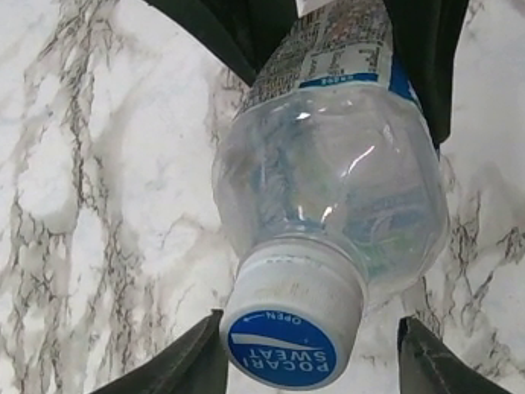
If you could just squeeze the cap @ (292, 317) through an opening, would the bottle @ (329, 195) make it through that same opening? no
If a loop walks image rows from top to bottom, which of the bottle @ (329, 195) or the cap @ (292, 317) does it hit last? the cap
